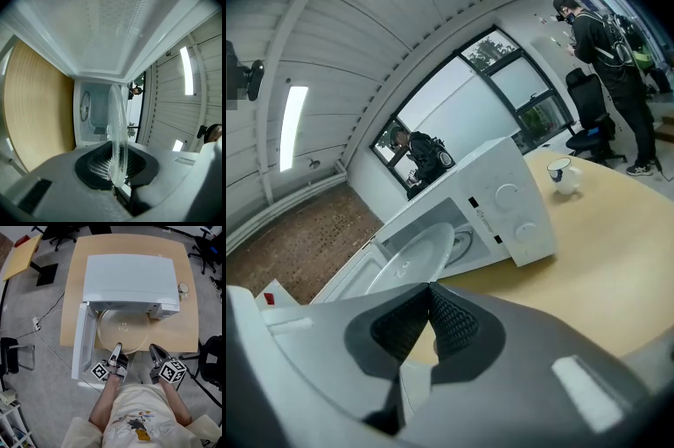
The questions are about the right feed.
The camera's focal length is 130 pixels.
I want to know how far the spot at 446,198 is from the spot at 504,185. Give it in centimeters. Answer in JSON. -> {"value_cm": 11.2}
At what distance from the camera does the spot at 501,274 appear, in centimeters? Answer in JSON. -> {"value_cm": 30.4}
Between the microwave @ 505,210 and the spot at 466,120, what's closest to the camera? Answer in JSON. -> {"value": "microwave @ 505,210"}
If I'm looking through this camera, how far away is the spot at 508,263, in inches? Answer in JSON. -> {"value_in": 12.3}
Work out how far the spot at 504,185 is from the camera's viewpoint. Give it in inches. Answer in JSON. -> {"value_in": 7.3}
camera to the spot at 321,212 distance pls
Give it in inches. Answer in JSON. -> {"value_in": 84.9}
